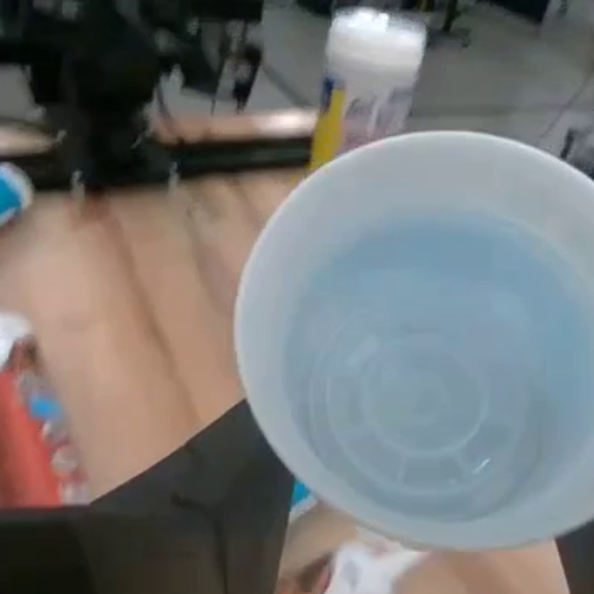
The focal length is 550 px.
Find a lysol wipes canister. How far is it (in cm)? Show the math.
Pixel: (376, 49)
Endpoints: (324, 86), (411, 99)
Size in the image = √((411 − 324)² + (99 − 86)²) = 88 px
True size ≈ 9.6 cm
Distance = focal length × true size / size in the image = 550 × 9.6 / 88 = 60.0 cm
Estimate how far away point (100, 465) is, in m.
0.376
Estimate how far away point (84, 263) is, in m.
0.532
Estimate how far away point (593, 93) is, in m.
4.081
